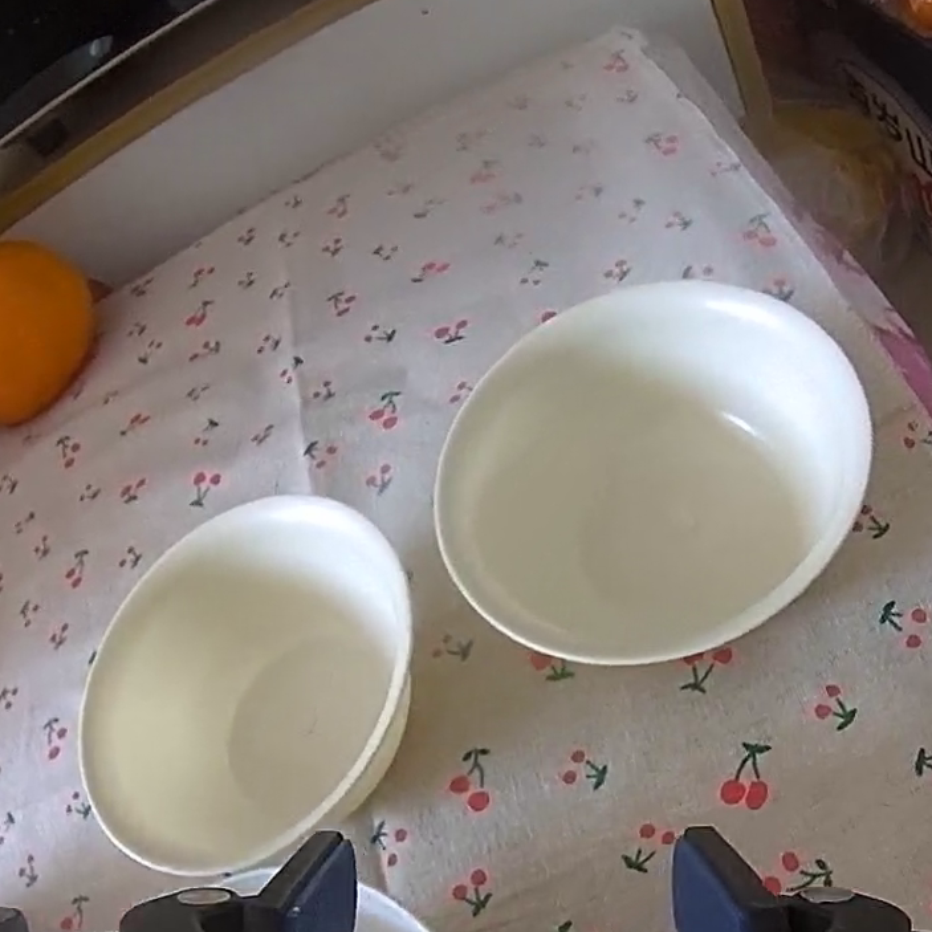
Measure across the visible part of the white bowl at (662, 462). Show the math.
Actual size ≈ 11.6 cm
Opposite edges: (445, 557), (862, 390)
Size in pixels = √((862 - 445)² + (557 - 390)²) = 449 px
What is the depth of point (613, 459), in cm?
29.0
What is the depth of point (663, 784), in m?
0.253
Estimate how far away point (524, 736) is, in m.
0.275
